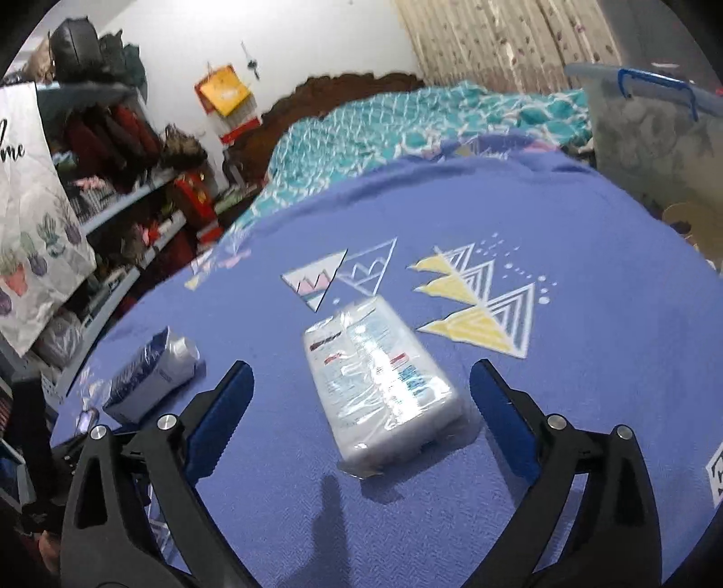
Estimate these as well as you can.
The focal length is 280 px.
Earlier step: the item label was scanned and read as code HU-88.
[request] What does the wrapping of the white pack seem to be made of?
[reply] Clear, shiny plastic film
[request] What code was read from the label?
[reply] The code read from the label was HU-88.
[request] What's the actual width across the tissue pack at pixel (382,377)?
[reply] 6cm
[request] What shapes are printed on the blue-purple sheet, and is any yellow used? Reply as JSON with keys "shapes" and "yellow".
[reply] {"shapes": "triangles", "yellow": true}
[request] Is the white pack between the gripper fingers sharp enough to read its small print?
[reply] No, the image is too soft to read the small print on the pack.
